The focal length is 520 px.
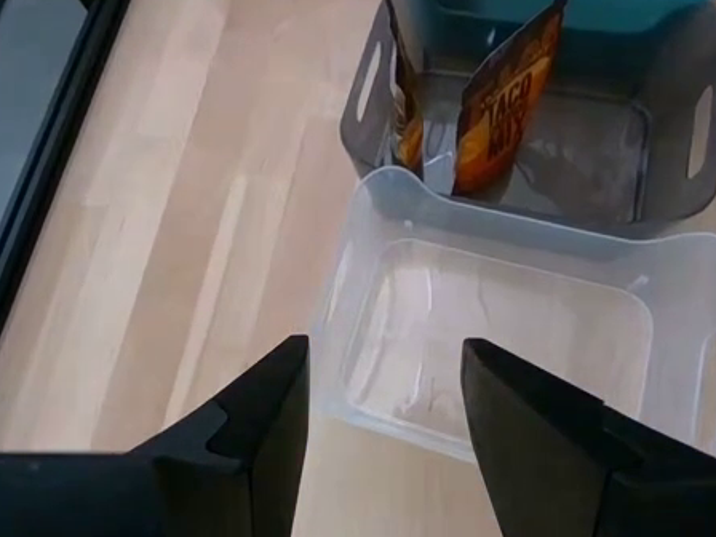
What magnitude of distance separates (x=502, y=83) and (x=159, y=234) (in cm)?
26.0

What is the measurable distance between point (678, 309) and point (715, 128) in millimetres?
107

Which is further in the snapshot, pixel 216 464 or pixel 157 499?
pixel 216 464

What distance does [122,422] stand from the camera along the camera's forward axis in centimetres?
33.8

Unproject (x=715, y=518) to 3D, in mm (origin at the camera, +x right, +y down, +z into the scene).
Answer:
(30, 21, 45)

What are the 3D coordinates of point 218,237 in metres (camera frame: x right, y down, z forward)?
(-0.104, -0.023, 0.377)

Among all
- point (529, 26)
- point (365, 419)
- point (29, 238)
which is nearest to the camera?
point (529, 26)

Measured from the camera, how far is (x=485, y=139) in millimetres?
305

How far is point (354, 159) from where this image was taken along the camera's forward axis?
0.297 m

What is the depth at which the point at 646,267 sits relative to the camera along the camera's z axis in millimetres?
319

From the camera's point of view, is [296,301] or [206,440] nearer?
[206,440]

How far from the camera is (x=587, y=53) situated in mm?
356

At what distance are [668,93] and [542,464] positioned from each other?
1.163 feet

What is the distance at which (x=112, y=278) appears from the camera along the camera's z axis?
374 mm

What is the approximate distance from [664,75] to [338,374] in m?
0.287

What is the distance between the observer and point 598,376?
32.0 centimetres

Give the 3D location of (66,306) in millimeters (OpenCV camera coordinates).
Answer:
(-218, 28, 371)

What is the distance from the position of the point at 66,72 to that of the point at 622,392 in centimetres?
48.2

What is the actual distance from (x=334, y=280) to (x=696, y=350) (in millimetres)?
224

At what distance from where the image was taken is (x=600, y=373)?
12.64 inches

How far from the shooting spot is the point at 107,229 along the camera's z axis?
389mm

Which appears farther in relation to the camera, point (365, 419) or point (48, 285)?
point (48, 285)

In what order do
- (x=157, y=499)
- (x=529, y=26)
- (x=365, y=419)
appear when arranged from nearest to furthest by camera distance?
(x=157, y=499)
(x=529, y=26)
(x=365, y=419)
